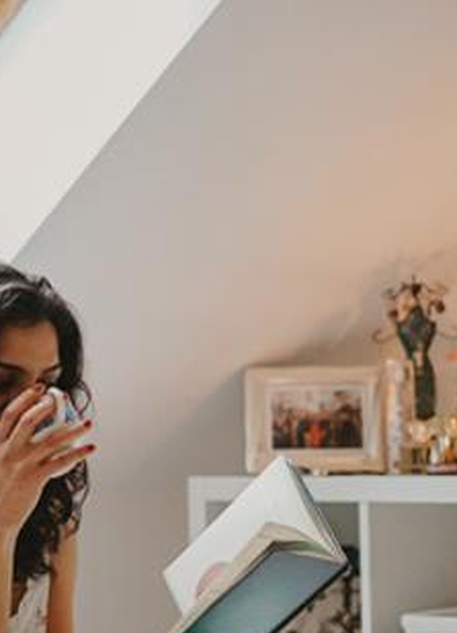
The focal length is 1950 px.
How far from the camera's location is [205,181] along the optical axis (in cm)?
327

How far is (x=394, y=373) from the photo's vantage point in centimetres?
370

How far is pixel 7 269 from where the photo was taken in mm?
2226

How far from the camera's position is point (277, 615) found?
200 centimetres

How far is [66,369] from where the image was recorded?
232cm

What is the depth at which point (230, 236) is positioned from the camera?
344cm

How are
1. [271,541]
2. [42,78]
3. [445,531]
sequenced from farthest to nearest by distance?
[445,531] → [42,78] → [271,541]

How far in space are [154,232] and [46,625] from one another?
3.75 ft

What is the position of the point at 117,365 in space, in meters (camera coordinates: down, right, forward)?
(0.09, -0.20, 3.59)

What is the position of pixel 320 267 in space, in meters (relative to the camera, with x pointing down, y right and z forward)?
(-0.09, 0.17, 3.70)

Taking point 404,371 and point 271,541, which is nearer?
point 271,541

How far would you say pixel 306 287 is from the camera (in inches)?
147

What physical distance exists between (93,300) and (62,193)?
12.9 inches

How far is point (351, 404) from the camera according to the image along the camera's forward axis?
375 cm

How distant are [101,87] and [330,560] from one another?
134 cm

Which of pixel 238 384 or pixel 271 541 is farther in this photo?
pixel 238 384

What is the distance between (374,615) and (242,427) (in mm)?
554

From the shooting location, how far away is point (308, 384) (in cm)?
378

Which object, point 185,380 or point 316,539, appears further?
point 185,380

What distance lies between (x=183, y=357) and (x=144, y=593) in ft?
1.84

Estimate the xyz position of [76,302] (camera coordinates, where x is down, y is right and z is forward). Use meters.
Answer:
(-0.03, -0.26, 3.40)

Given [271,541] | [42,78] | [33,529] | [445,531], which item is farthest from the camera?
[445,531]

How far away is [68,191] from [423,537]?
104 cm
